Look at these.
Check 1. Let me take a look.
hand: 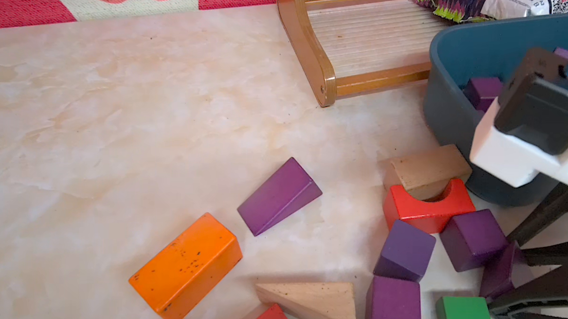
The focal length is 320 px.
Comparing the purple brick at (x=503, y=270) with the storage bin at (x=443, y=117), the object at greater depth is the storage bin.
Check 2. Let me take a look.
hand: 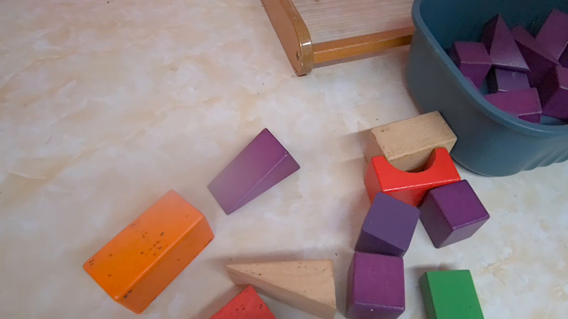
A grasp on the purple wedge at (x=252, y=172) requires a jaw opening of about 31 mm.
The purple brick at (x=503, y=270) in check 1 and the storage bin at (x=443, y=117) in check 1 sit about 129 mm from each other.
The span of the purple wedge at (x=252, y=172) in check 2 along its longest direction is 59 mm.
